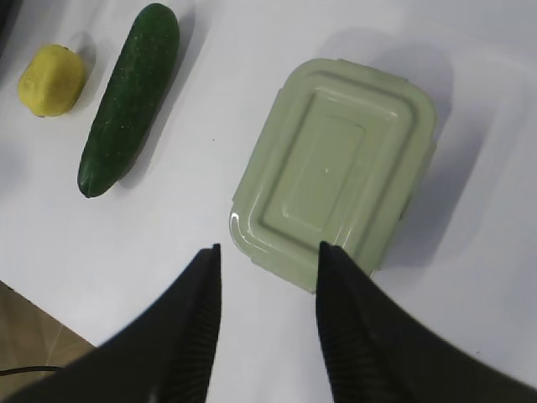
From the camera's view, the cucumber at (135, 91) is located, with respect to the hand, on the left.
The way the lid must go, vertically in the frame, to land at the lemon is up.
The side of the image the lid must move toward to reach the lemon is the left.
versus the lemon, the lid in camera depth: closer
